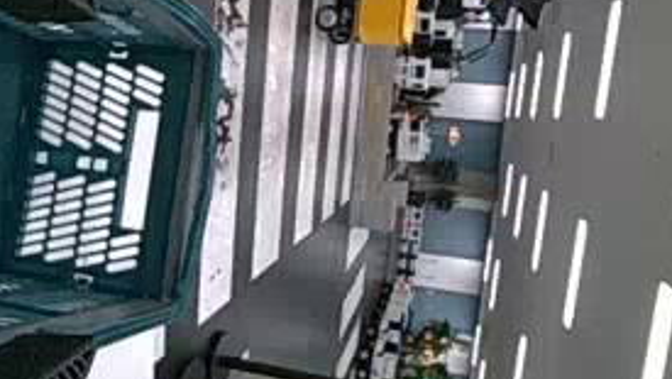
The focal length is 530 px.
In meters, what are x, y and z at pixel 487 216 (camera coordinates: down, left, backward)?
(0.693, -3.904, -14.095)

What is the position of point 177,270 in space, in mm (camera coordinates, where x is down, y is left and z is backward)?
(58, 114, -372)

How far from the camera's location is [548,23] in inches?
376.31

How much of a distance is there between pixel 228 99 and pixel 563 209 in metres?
5.801

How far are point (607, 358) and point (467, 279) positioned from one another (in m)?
9.501

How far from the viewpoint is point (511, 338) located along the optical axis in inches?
365.35

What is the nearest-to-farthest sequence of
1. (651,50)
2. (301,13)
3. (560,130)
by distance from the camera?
1. (301,13)
2. (651,50)
3. (560,130)

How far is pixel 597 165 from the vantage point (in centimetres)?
587.8

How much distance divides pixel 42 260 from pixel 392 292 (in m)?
12.509

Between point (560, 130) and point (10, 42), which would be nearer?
point (10, 42)

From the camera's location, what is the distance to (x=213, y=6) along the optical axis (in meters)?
2.331

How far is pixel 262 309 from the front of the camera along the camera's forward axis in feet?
11.845

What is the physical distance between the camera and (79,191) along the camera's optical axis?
1.304ft

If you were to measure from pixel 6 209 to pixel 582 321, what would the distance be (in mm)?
6172

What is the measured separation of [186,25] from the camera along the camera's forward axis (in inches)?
13.04

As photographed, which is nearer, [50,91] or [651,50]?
[50,91]

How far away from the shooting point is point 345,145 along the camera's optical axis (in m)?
5.854

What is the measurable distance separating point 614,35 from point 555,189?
2.605 meters

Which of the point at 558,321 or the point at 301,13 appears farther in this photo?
the point at 558,321

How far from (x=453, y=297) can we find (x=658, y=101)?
415.56 inches

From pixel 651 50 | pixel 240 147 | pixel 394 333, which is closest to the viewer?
pixel 240 147

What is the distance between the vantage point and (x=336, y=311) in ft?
21.702

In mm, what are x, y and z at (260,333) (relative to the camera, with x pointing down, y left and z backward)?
(992, 526, -3638)
